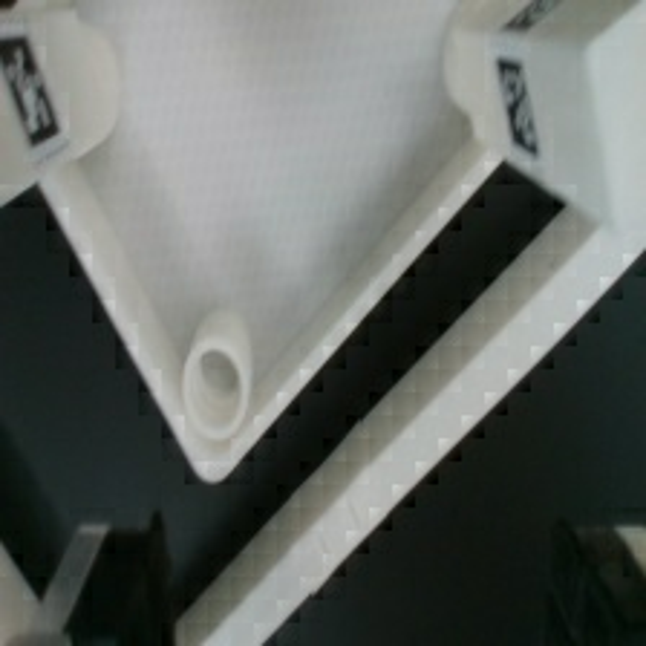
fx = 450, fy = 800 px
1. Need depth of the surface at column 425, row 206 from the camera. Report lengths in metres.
Roughly 0.238 m
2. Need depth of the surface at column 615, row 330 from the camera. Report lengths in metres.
Roughly 0.272 m
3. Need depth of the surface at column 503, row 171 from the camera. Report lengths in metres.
Roughly 0.248 m
